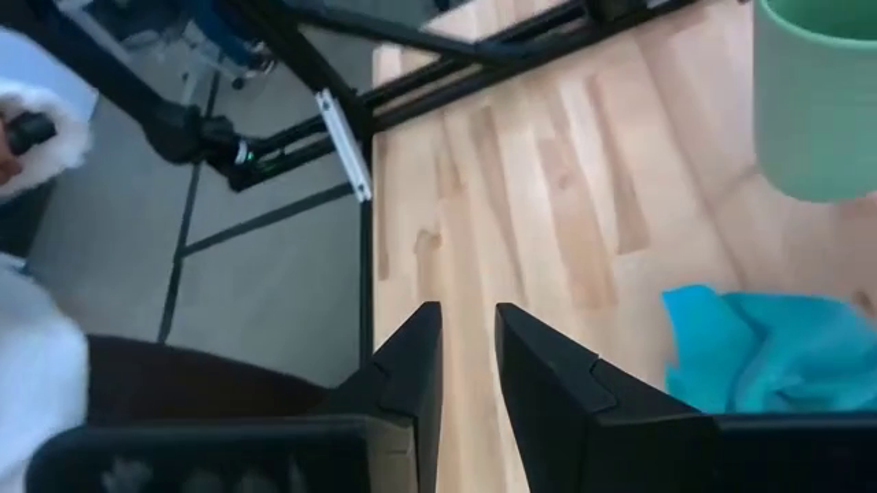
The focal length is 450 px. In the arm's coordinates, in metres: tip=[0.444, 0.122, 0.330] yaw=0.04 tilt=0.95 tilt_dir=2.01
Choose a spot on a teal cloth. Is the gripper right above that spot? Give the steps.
Teal cloth: at (788, 348)
Where the gripper would land: (639, 431)
Offset right in the picture ~ 0.109 m
Offset up in the picture ~ 0.041 m
Picture right, in the arm's axes = (cos(yaw), sin(yaw)) = (cos(0.04), sin(0.04)) = (0.999, 0.040)
Picture up, in the arm's axes = (-sin(yaw), cos(yaw)) = (-0.040, 0.999)
Move = offset right * picture right + offset up * picture up = 0.109 * (0.999, 0.040) + 0.041 * (-0.040, 0.999) = (0.107, 0.045) m
New position = tip + move = (0.444, 0.122) + (0.107, 0.045) = (0.551, 0.167) m
Distance to move = sqrt(0.107**2 + 0.045**2) = 0.116 m
Lined up (within 0.02 m)? 0.116 >= 0.02, so no
